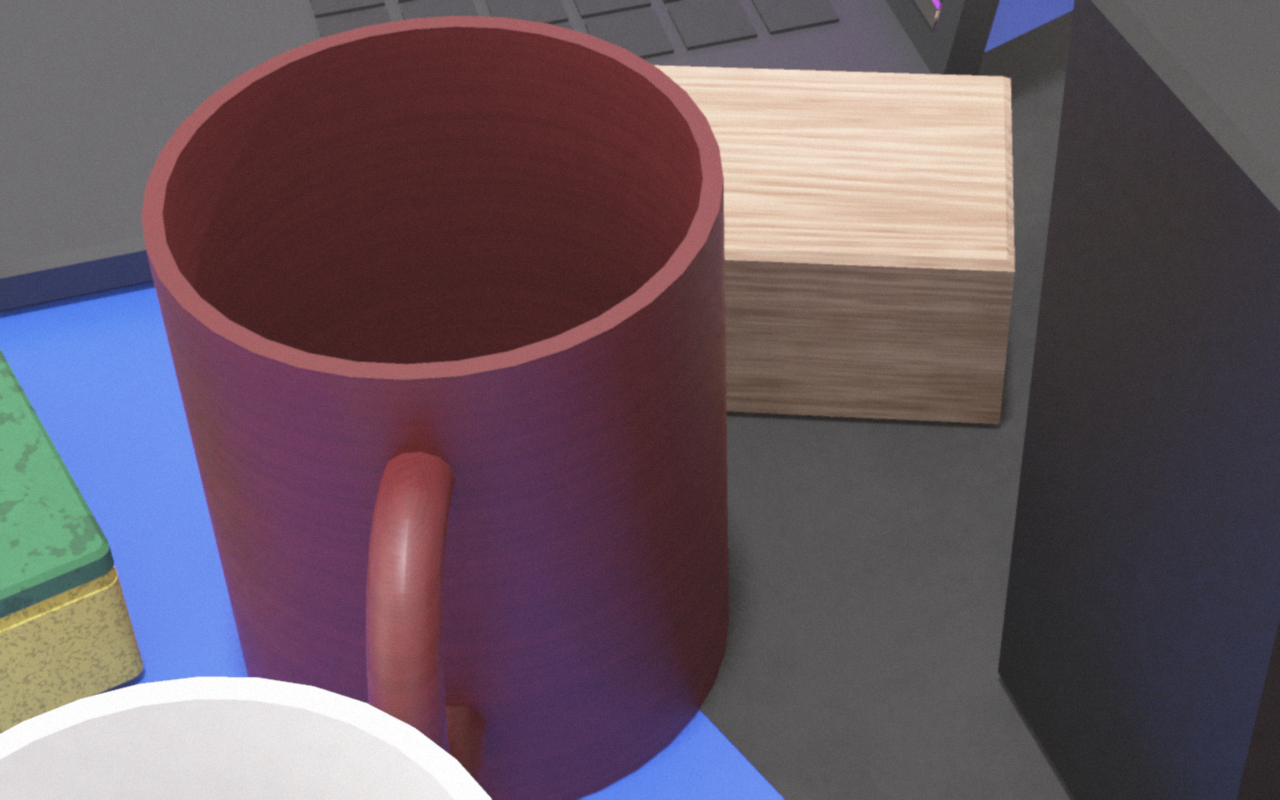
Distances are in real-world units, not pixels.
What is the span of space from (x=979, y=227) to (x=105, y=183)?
0.602 ft

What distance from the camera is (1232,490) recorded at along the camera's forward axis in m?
0.286

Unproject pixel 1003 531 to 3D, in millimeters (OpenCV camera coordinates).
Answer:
(65, 24, 411)

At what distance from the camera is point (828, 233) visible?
41.0cm

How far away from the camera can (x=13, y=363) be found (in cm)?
45.3

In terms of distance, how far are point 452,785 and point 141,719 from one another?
0.037 m

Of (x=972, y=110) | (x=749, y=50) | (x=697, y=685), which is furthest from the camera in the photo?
(x=749, y=50)

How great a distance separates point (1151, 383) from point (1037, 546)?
0.194ft

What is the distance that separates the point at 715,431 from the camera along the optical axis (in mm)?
351

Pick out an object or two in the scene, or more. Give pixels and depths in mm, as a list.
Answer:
- block (863, 240): 408 mm

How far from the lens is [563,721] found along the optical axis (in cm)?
35.7

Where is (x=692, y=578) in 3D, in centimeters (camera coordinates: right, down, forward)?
(0.8, 2.8, 36.0)

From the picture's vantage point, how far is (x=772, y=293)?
16.23 inches

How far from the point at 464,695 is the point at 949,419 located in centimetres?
12.4

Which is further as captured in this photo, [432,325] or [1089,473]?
[432,325]

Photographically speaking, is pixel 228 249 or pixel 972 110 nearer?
pixel 228 249

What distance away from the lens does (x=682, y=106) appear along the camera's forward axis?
1.128 feet

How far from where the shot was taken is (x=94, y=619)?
37.8cm
